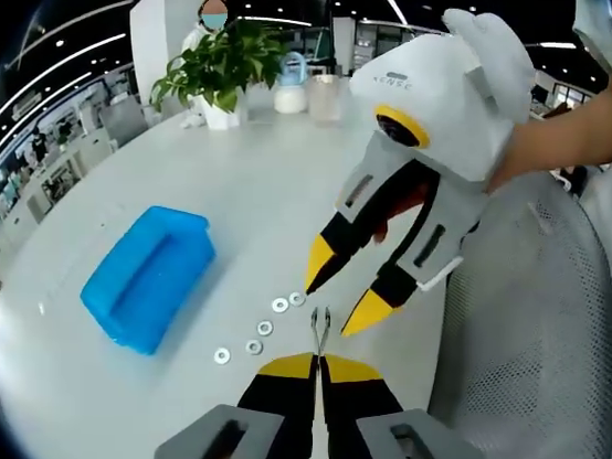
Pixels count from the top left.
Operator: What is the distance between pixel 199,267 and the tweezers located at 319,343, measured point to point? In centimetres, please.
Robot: 16.1 cm
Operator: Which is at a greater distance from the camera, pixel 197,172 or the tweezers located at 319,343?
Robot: Pixel 197,172
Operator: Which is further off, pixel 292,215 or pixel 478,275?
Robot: Pixel 292,215
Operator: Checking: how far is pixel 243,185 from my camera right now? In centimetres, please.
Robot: 38.8 cm
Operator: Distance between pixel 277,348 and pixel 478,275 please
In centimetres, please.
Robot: 24.4 cm
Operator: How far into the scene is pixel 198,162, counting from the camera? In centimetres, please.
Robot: 47.9 cm
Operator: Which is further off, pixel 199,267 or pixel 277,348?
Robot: Pixel 199,267
